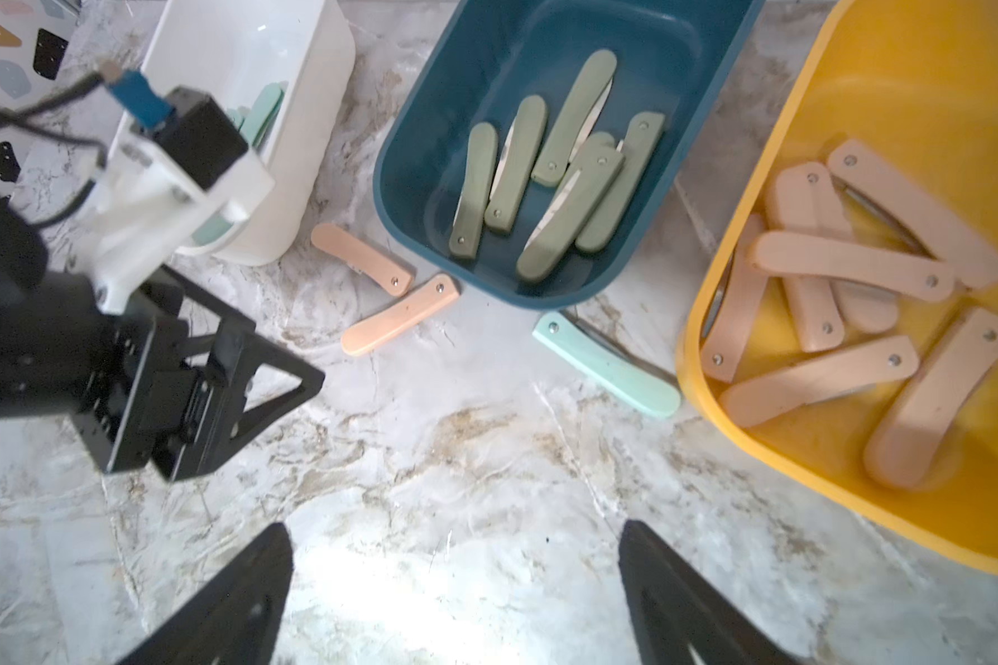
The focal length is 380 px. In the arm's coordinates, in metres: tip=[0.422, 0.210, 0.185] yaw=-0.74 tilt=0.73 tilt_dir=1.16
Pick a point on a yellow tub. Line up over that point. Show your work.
Yellow tub: pixel (886, 65)
Spot straight below the gripper: (528, 465)
Gap right in the image ≈ 0.214 m
Gap up in the image ≈ 0.216 m
Image right, in the arm's axes = (cos(yaw), sin(yaw)) = (cos(-0.74), sin(-0.74)) = (0.738, -0.674)
Image up, in the arm's axes = (-sin(yaw), cos(yaw)) = (0.674, 0.738)
Move = gap right × image right + gap up × image up = 0.214 × (0.738, -0.674) + 0.216 × (0.674, 0.738) = (0.304, 0.015) m
New position = tip + move = (0.422, 0.210) + (0.304, 0.015) = (0.726, 0.225) m
Distance to move = √(0.304² + 0.015²) = 0.304 m
Lined up to begin with (within 0.02 m)? 0.304 ≥ 0.02, so no
